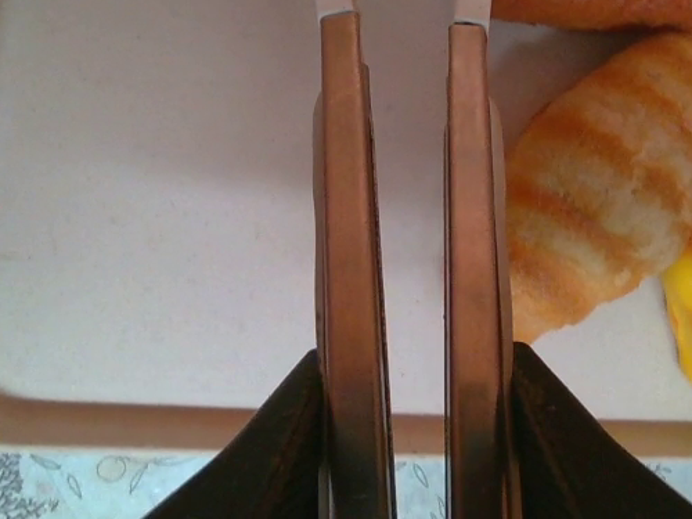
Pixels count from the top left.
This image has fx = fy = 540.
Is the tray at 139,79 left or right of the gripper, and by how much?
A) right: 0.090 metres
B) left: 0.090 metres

B)

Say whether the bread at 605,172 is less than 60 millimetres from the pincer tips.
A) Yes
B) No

B)

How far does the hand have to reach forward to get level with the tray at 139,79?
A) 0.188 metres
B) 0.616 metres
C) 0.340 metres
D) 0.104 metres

D)

